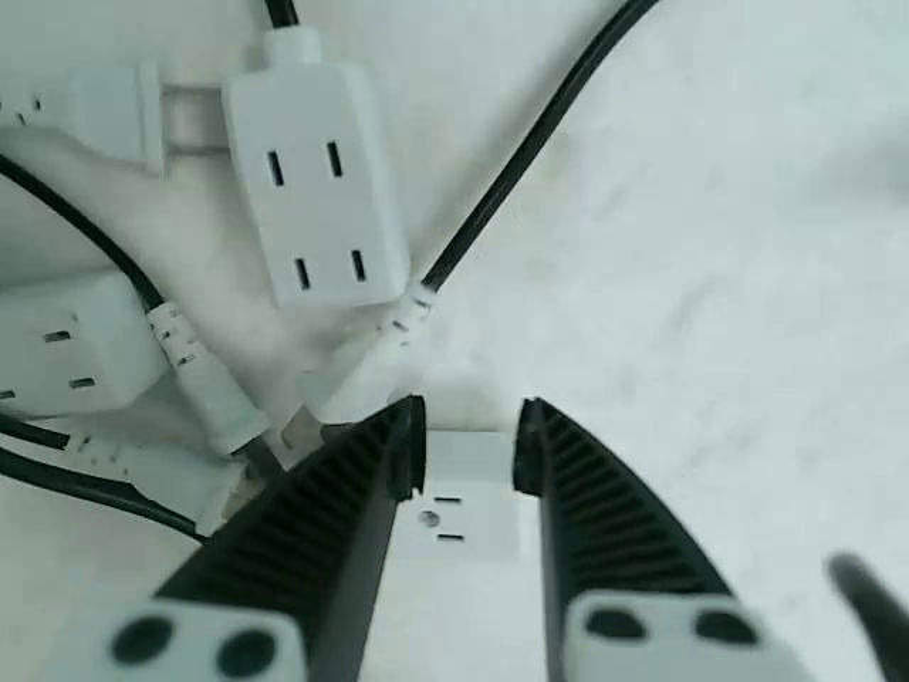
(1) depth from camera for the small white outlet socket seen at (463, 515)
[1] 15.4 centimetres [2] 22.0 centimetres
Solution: 1
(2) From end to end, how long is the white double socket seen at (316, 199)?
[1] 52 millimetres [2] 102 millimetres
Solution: 1
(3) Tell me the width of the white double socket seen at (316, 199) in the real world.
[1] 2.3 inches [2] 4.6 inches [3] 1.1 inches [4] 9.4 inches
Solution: 3
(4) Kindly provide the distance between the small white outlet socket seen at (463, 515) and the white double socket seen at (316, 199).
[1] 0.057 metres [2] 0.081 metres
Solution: 2
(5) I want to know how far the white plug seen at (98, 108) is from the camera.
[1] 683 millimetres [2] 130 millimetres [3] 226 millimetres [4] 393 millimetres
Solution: 2
